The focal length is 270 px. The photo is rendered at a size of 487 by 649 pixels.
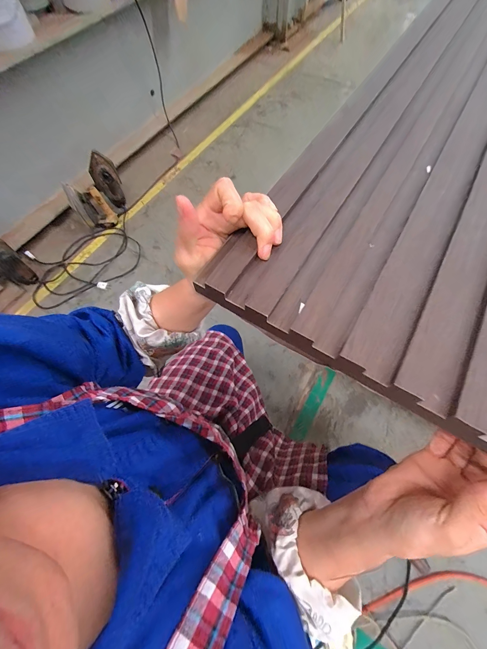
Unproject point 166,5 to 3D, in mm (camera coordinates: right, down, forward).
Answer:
(-352, -1453, 1236)

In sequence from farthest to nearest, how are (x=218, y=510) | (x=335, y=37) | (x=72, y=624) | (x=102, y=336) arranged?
(x=335, y=37)
(x=102, y=336)
(x=218, y=510)
(x=72, y=624)

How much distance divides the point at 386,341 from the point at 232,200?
0.162 meters

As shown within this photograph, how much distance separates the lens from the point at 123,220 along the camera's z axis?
4.202 ft

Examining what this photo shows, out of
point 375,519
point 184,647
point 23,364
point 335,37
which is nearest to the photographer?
point 184,647

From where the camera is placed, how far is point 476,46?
389mm

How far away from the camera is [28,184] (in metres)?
1.150

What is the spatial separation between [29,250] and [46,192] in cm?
27.0

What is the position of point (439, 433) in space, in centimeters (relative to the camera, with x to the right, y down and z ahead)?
(17.8, 9.9, 24.5)

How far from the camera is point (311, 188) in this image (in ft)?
0.901

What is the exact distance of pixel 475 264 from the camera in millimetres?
228

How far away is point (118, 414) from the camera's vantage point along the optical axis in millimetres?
254

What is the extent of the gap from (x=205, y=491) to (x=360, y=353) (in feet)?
0.674

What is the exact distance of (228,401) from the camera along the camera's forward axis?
0.563m

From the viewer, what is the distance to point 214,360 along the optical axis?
640 mm

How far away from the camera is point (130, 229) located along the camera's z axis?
1268mm

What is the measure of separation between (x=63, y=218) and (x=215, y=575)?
1.489 meters

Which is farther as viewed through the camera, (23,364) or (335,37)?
(335,37)

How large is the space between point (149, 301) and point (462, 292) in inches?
12.27

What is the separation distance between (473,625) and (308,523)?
2.898ft

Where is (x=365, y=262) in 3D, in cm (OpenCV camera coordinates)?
(11.0, -5.5, 24.3)

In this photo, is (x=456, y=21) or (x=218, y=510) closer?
(x=218, y=510)

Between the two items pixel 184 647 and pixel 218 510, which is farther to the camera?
pixel 218 510
